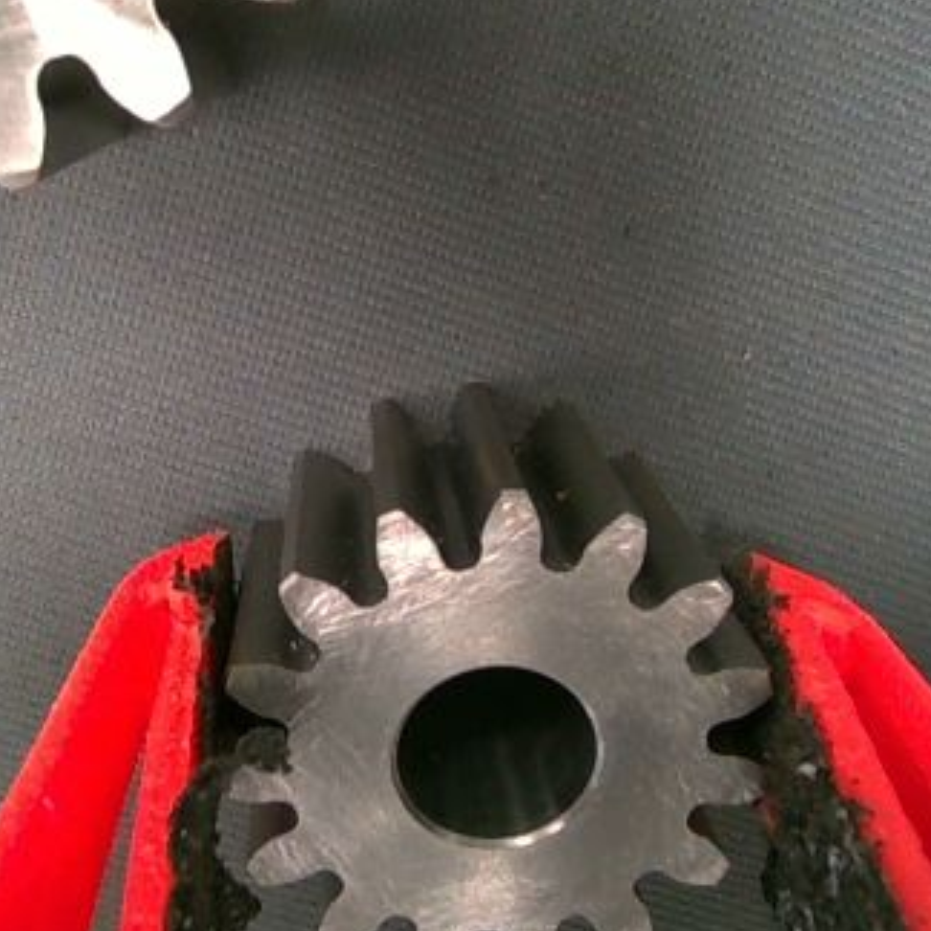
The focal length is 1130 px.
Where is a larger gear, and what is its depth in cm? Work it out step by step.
Position in the image: (489, 642)
Edges: (233, 659), (738, 717)
Span in the image = sqrt((738 - 233)**2 + (717 - 659)**2) = 508 px
Physical span ~ 3.6 cm
Distance = focal length * physical span / span in the image = 1130 * 3.6 / 508 = 8.0 cm
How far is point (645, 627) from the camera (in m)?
0.078
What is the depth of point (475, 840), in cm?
8.3
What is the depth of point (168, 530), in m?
0.107
